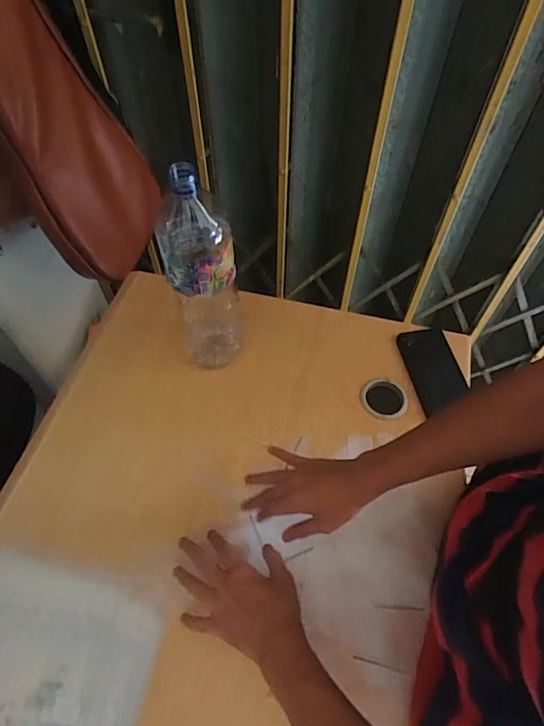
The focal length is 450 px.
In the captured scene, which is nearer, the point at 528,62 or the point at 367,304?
the point at 528,62

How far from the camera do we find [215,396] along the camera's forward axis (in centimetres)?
66.8

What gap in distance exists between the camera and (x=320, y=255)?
1.051 meters

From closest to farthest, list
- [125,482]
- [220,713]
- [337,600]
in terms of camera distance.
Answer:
[220,713], [337,600], [125,482]

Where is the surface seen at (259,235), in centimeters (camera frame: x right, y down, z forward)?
(-3.1, -30.1, 107.4)

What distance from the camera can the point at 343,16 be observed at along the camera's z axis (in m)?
0.661

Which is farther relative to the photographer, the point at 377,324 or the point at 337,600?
the point at 377,324

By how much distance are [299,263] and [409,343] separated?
0.424m

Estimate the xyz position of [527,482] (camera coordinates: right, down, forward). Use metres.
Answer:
(0.263, 0.123, 0.469)

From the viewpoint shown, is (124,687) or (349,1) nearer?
(124,687)

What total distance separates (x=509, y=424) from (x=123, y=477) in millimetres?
460

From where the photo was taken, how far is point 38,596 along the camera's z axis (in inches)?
20.58

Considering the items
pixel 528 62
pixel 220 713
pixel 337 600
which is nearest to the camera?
pixel 220 713

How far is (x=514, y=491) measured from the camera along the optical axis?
1.522 feet

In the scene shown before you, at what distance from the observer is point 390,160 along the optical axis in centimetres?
84.5

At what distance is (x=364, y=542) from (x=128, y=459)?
0.322 meters

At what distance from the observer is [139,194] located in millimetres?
861

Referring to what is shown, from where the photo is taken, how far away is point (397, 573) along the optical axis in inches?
21.29

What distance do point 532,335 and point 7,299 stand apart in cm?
113.5

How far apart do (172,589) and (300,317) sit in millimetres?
429

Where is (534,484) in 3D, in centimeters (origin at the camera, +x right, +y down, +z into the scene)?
(26.4, 12.3, 45.7)

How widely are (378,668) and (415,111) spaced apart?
81.7 cm

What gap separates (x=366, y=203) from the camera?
2.772 feet
